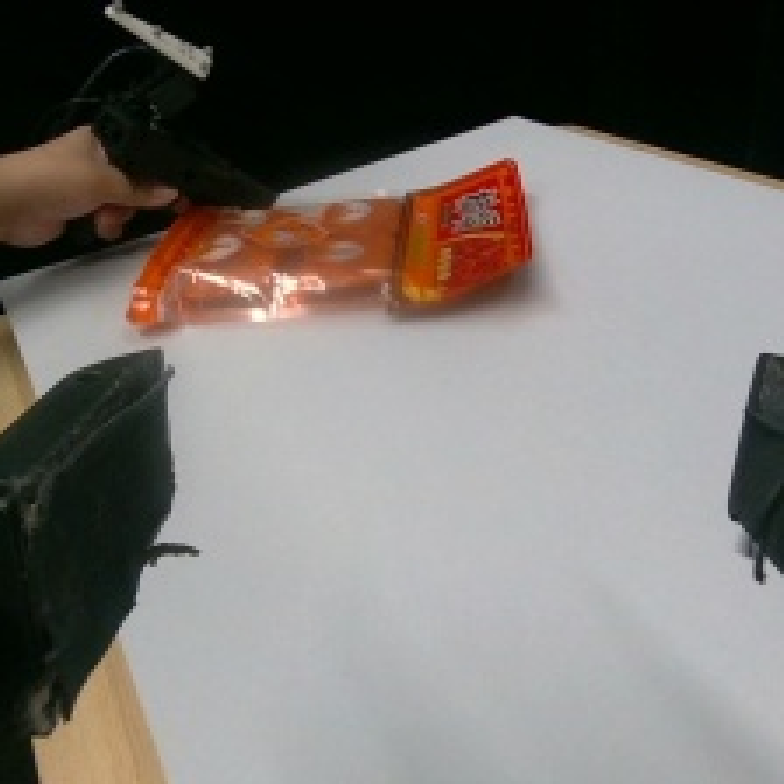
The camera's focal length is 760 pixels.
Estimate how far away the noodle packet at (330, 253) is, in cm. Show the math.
True span ~ 26.2 cm
Opposite edges: (133, 284), (527, 223)
Apparent span = sqrt((527 - 133)**2 + (284 - 223)**2) = 399 px
Depth = focal length * true span / apparent span = 760 * 26.2 / 399 = 49.9 cm
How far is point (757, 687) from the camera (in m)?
0.235
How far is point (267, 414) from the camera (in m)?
0.392
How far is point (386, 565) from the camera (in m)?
0.298
